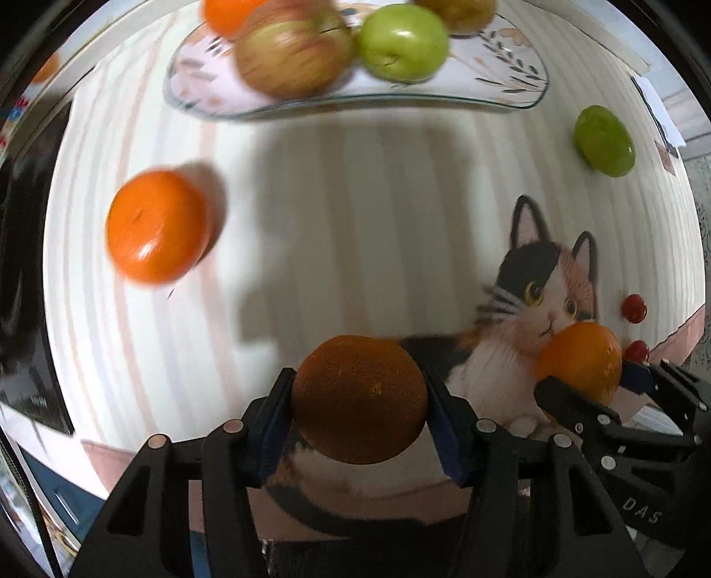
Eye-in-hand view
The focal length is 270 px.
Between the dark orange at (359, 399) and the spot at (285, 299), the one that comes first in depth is the dark orange at (359, 399).
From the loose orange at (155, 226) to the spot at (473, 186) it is 171mm.
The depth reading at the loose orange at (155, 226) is 94mm.
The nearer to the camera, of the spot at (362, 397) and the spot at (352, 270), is the spot at (362, 397).
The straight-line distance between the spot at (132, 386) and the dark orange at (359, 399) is 175mm.
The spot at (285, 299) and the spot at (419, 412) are 90mm apart.
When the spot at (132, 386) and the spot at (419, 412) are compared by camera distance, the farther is the spot at (132, 386).
